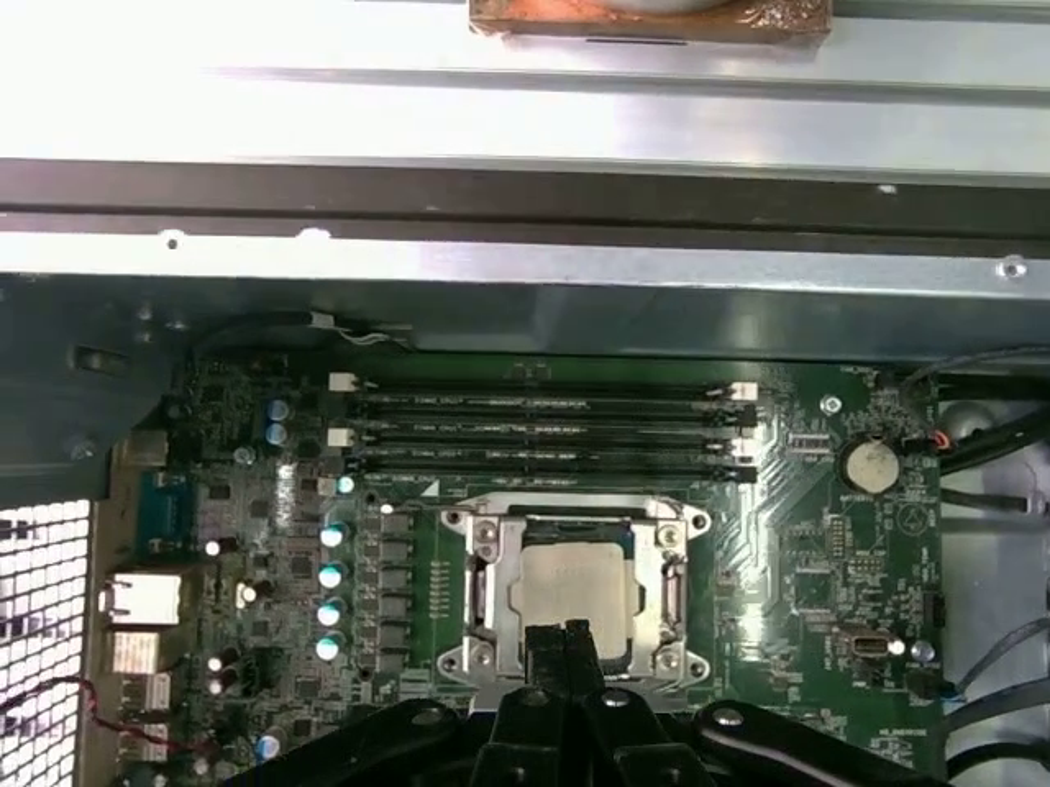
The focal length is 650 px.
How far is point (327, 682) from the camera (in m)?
0.245
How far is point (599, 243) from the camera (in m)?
0.105
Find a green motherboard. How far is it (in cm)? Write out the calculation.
Position in the image: (399, 507)
Endpoints: (206, 569), (939, 554)
Span in pixels = √((939 − 206)² + (569 − 554)²) = 733 px
Real span ≈ 28.2 cm
Depth = focal length × real span / span in pixels = 650 × 28.2 / 733 = 25.0 cm
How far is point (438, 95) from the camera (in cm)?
28.4
